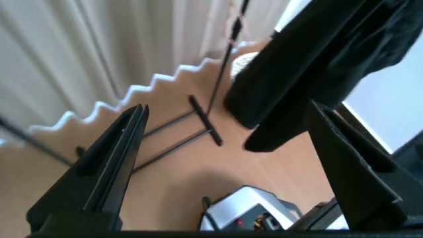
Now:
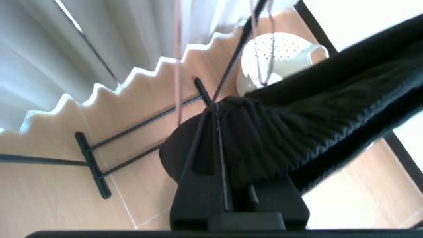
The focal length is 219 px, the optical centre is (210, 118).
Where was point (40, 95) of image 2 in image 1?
[46, 108]
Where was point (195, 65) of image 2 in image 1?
[189, 84]
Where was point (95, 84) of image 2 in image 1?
[97, 103]
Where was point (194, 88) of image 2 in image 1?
[189, 105]
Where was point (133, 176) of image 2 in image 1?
[131, 187]
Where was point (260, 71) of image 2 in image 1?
hidden
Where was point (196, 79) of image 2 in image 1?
[190, 97]
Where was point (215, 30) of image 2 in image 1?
[205, 55]
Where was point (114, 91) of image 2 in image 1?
[114, 108]
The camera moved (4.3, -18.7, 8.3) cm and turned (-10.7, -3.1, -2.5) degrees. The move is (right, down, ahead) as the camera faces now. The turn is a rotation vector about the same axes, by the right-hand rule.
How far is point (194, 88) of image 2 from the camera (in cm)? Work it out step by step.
In image 1: (189, 105)
Lens distortion: small
Corrected for the turn = (189, 105) rotated by (10.7, 3.1, 2.5) degrees = (202, 62)
Disparity in y = 62 - 88 = -26 px
Pixels from centre = 62 - 118 = -56 px
Depth = (focal length * move down - pixels from centre * move ahead) / disparity = (219 * (-18.7) - (-56) * 8.3) / (-26) = (-4095.3 - (-464.8)) / (-26) = -3630.5 / (-26) = 139.6 cm
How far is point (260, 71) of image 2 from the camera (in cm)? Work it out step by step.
In image 1: hidden, so can't triangulate
Depth: about 144.1 cm
